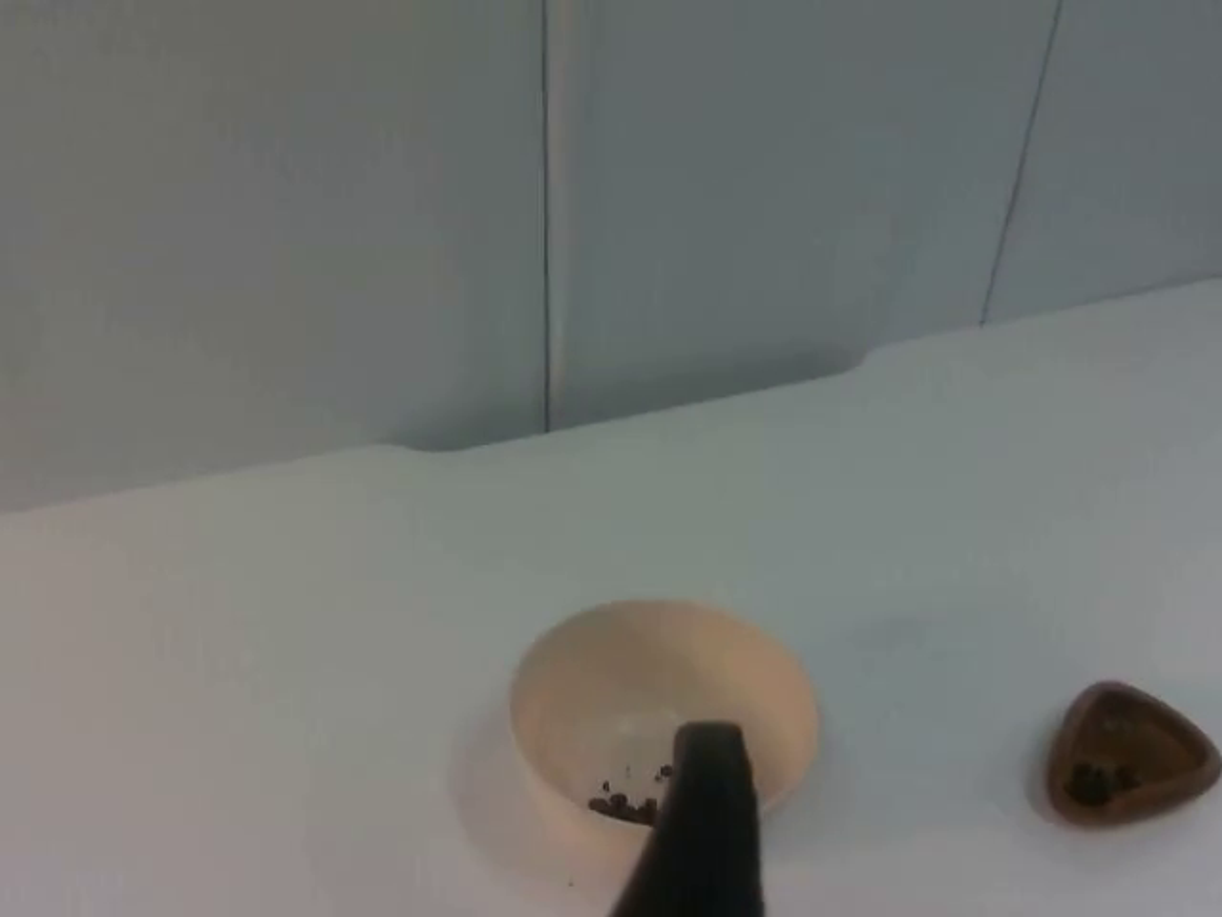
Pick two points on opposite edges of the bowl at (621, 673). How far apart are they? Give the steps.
Physical span: about 14.3 cm
Edge pixels: (514, 740), (810, 685)
Apparent span = sqrt((810 - 514)^2 + (740 - 685)^2) = 301 px
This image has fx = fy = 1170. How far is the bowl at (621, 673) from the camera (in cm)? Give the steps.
Distance = focal length * physical span / apparent span = 1170 * 14.3 / 301 = 55.6 cm
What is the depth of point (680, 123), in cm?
77.1
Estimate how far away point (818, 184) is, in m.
0.85
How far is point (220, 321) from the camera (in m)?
0.73
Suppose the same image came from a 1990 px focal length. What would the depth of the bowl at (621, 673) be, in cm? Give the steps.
Distance = focal length * physical span / apparent span = 1990 * 14.3 / 301 = 94.5 cm
